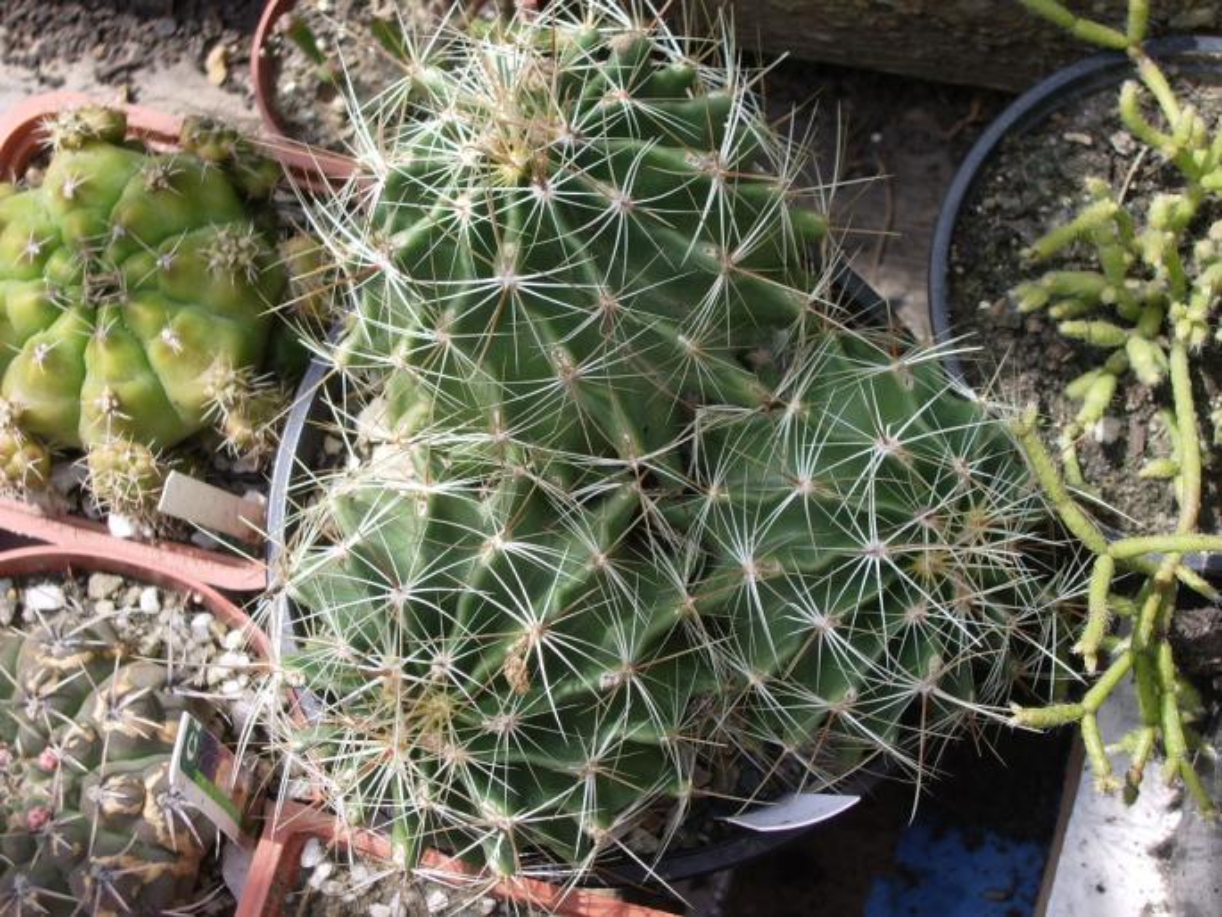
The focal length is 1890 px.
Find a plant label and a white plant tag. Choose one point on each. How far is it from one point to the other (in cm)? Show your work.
Plant label: pixel (213, 780), depth ≈ 41.7 cm
White plant tag: pixel (794, 812), depth ≈ 40.0 cm
Difference in the image plane ≈ 12.6 cm
Depth difference = 41.7 − 40.0 = 1.7 cm
Straight-line distance = √(difference in the image plane² + depth difference²) = √(12.6² + 1.7²) = 12.7 cm
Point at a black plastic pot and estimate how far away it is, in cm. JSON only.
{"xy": [298, 487], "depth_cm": 43.7}
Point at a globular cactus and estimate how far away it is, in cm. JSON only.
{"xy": [871, 561], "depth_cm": 38.0}
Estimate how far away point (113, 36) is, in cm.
55.6
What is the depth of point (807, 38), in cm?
51.6
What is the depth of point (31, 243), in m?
0.447
